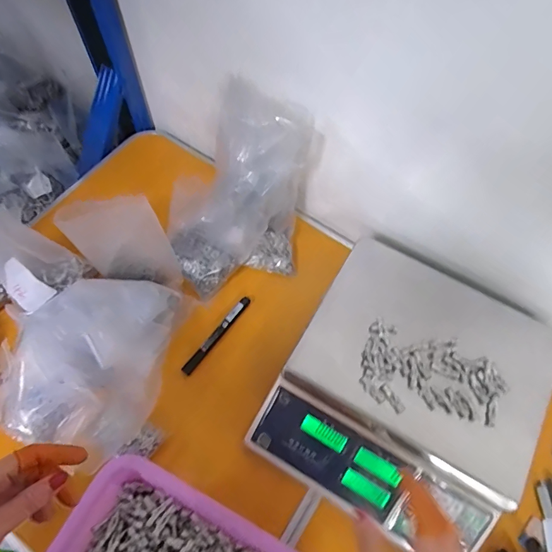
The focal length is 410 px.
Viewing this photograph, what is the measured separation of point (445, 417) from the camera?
1.573 feet

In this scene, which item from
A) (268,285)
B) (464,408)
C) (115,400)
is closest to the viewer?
(464,408)

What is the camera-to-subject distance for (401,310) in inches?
20.42

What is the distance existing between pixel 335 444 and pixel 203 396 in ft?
0.651

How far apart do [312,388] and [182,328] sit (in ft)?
0.707

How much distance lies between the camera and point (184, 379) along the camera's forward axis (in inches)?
22.85

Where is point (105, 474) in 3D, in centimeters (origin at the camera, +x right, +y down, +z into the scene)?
(-18.8, 21.8, 45.3)

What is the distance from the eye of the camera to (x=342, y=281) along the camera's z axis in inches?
20.98

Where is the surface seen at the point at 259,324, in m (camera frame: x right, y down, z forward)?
(-0.025, 0.074, 0.625)

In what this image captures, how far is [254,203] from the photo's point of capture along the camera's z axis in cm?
61.0

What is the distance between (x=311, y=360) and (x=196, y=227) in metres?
0.263

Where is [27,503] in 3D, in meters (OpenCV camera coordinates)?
(-0.194, 0.177, 0.320)

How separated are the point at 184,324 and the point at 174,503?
230mm

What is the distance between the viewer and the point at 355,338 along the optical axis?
0.505m

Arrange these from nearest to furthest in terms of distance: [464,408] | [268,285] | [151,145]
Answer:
1. [464,408]
2. [268,285]
3. [151,145]

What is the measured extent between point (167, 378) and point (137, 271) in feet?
0.551

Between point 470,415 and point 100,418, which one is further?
point 100,418

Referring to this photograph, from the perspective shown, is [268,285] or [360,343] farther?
[268,285]

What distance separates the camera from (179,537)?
0.462 metres

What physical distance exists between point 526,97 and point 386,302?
1.149 ft

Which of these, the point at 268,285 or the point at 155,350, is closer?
the point at 155,350

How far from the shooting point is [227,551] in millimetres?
469

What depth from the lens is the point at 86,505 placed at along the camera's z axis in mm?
443
